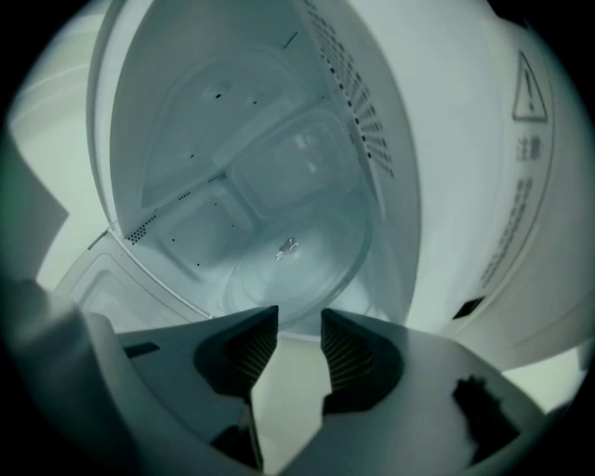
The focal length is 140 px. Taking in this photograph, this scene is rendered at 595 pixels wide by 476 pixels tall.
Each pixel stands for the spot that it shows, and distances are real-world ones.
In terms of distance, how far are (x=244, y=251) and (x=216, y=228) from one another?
0.08 m

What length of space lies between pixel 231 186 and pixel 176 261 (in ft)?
0.69

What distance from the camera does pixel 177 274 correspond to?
0.19 m

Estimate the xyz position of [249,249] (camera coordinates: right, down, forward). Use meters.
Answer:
(-0.107, 0.021, 0.291)

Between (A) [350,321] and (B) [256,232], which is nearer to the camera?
(A) [350,321]

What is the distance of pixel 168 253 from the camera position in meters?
0.19

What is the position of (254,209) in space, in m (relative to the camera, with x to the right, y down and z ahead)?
(-0.117, -0.078, 0.349)

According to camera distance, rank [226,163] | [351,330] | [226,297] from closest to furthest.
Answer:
[351,330], [226,297], [226,163]

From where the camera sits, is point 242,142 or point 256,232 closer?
point 242,142

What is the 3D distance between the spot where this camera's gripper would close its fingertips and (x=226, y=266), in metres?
0.22

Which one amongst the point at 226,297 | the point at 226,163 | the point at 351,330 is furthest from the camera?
the point at 226,163

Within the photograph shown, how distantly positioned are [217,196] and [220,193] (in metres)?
0.01

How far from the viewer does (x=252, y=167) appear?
0.889 ft

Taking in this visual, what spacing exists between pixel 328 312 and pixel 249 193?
12.41 inches

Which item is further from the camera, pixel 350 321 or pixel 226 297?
pixel 226 297

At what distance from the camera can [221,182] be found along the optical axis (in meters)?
0.30

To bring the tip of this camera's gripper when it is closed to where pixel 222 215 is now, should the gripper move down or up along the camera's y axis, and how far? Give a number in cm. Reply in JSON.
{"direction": "up", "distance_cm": 11.1}

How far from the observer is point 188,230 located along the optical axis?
0.23 meters

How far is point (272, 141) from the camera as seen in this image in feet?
0.75

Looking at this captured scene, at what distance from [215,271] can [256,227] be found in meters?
0.15

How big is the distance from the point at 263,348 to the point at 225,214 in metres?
0.31

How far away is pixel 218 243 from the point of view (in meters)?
0.28

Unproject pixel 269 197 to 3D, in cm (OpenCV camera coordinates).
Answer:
(-7.1, -9.8, 31.3)

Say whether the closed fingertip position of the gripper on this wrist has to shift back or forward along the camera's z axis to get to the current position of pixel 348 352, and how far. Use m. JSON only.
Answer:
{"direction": "back", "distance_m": 0.044}

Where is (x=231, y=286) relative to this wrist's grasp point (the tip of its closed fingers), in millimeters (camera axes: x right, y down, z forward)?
(-112, 29, 119)

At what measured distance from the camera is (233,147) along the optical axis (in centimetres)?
22.5

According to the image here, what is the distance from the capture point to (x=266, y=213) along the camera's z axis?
343mm
